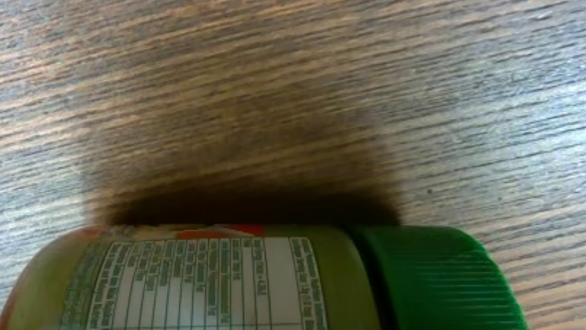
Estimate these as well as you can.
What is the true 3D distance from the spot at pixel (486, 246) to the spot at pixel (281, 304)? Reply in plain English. About 79 mm, straight-line.
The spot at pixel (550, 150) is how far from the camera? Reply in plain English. That's 111 mm.
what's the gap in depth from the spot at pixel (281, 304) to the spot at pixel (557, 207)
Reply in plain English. The gap is 53 mm.
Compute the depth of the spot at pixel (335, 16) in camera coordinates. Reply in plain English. I'd estimate 89 mm.
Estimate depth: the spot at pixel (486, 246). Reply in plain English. 127 mm.
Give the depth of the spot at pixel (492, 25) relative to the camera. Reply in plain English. Approximately 93 mm.
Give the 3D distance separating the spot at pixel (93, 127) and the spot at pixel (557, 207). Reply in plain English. ~112 mm
